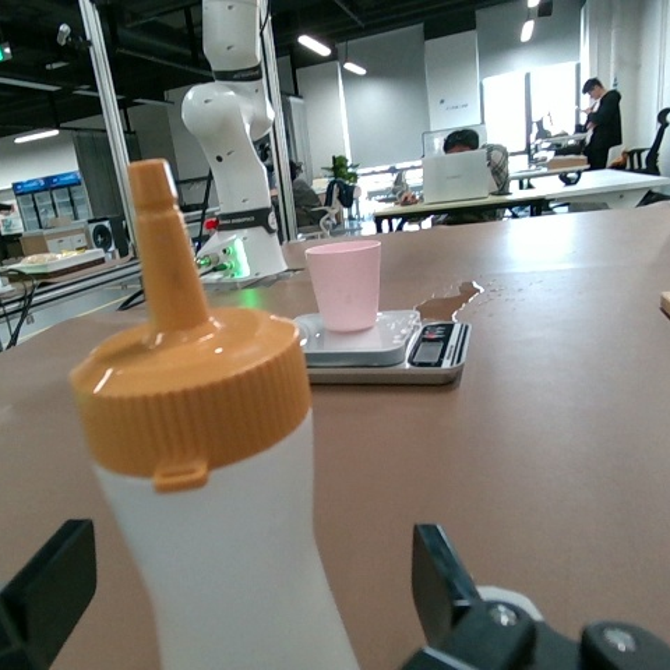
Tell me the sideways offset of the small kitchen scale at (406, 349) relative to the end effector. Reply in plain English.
Just about 4.8 inches to the right.

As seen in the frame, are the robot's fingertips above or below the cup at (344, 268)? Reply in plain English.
The robot's fingertips appear below the cup at (344, 268) in the frame.

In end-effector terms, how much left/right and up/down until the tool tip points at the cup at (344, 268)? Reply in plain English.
The offset is 2.5 inches to the right and 3.3 inches up.

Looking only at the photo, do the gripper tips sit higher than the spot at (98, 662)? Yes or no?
Yes.

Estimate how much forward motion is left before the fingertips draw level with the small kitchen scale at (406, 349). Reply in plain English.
14.0 inches or so.

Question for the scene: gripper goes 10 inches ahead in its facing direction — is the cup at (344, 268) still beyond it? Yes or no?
Yes

